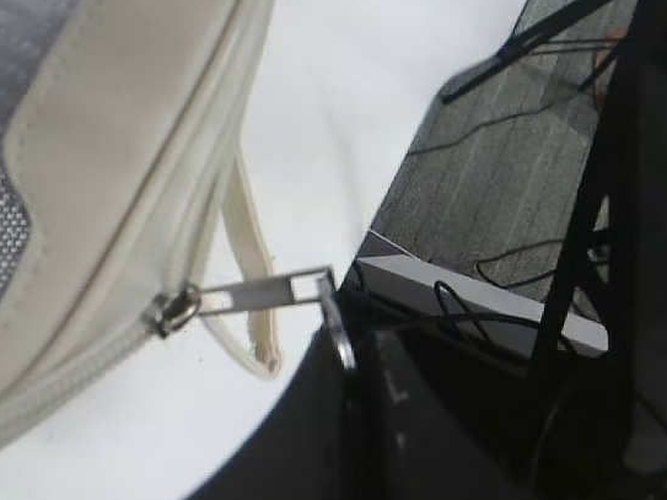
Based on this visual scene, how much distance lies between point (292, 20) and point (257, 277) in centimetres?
12.8

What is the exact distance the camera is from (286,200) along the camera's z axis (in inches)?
11.26

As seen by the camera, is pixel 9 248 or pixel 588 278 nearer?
pixel 9 248

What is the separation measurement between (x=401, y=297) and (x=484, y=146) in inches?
21.22

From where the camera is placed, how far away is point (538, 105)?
120.5 cm

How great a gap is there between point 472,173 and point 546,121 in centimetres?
21.2

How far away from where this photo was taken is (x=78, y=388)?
0.244m

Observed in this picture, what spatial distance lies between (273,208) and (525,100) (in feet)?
3.404

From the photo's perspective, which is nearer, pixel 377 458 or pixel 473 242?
pixel 377 458

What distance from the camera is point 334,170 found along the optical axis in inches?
11.67

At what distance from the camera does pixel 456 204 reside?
3.713 ft

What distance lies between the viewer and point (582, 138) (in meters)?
1.243

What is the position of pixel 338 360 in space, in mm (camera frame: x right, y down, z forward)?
(1, 19, 104)

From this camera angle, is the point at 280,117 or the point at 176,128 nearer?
the point at 176,128

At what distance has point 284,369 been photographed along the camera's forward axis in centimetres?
28.2

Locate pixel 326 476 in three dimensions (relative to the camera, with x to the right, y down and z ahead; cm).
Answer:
(-0.1, 2.6, 7.3)

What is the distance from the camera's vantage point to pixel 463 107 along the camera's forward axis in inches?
44.87
